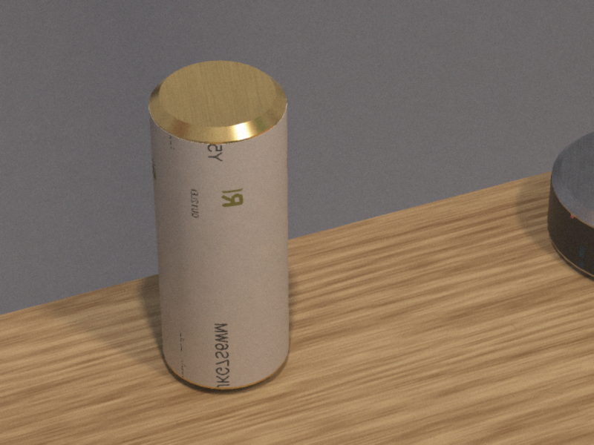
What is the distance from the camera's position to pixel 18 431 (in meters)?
0.843

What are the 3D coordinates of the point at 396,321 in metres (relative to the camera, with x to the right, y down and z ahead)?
(0.043, 0.043, 0.896)

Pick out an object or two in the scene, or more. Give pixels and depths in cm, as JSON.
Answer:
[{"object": "can", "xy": [221, 222], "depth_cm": 80.2}]

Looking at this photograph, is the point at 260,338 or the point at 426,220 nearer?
the point at 260,338

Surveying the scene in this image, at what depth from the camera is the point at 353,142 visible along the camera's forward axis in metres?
2.156

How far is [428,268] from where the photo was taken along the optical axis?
0.923 metres

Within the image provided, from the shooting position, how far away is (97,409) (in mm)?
853

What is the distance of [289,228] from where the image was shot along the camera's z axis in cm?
204.2

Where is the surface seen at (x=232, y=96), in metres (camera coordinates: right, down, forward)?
(-0.025, -0.048, 0.795)

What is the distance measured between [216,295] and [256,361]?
0.137ft

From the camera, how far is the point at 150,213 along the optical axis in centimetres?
206.3

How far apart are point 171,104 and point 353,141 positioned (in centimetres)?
137.1

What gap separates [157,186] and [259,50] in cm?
149.2

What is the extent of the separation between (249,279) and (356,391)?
0.075m

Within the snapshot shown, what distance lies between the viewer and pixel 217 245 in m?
0.809

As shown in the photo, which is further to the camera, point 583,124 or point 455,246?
point 583,124

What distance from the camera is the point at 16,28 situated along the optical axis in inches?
91.67

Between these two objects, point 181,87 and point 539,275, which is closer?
point 181,87
